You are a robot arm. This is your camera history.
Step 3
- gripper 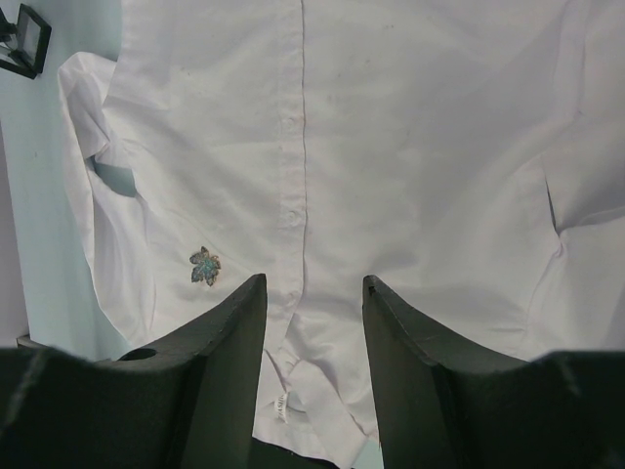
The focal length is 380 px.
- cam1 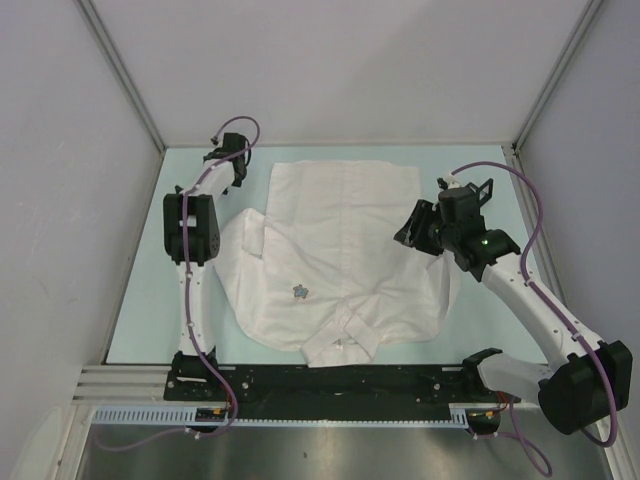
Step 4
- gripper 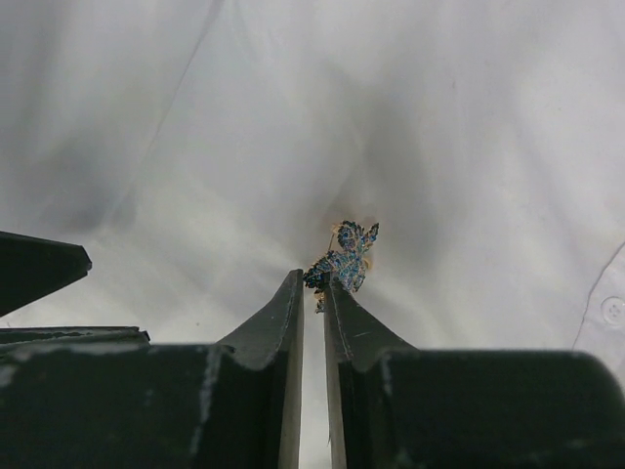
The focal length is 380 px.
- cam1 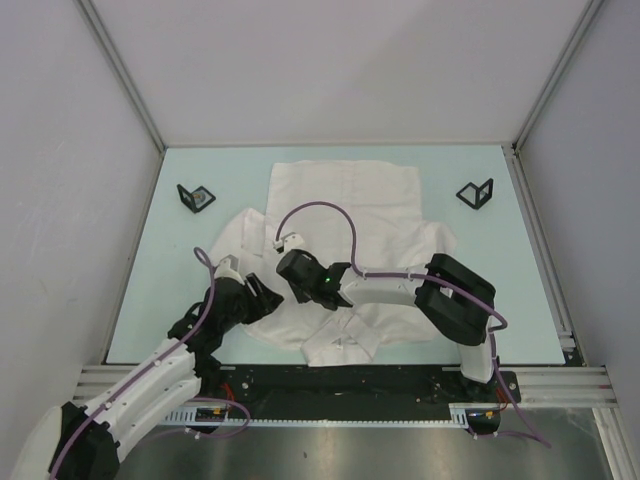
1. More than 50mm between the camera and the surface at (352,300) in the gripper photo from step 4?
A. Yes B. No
A.
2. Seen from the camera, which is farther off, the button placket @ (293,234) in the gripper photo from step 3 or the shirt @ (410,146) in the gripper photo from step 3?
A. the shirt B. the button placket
B.
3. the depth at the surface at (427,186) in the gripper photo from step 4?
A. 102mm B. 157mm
B.
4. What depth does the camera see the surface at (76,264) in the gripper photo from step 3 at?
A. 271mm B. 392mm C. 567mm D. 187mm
C.
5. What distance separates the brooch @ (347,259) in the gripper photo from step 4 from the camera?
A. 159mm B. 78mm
A.
